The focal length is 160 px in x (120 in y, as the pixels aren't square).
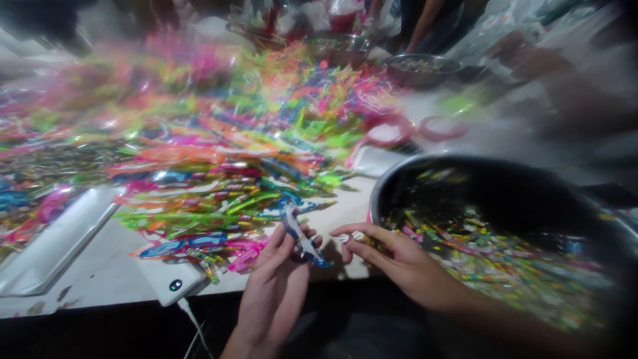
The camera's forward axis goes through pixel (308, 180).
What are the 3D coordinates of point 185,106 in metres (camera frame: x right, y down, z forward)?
(-0.504, -0.405, 0.648)

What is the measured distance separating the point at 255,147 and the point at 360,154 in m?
0.286

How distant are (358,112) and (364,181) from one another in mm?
314

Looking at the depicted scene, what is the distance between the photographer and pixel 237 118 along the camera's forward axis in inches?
23.03

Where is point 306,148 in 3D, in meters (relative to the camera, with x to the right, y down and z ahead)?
(-0.004, -0.127, 0.465)

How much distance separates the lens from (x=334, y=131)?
1.687ft

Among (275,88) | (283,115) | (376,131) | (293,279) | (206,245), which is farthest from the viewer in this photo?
(275,88)

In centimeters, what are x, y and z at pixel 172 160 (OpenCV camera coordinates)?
(-24.7, -4.8, 28.8)

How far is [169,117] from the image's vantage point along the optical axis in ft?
1.987

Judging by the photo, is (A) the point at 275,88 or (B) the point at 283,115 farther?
(A) the point at 275,88

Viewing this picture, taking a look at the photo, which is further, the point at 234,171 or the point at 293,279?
the point at 234,171

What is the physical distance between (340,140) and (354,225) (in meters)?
0.401

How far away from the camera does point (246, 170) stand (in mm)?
346

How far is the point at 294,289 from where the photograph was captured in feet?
0.619

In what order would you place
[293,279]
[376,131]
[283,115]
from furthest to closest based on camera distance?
[283,115] > [376,131] > [293,279]

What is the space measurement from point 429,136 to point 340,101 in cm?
33.1

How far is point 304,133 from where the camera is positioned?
54.5 cm

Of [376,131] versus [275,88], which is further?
[275,88]

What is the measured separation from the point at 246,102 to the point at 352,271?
77.4 cm

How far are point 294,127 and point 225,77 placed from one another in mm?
548

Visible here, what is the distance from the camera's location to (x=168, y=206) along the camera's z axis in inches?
11.28

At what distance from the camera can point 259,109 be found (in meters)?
0.598

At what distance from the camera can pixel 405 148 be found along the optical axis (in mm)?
462
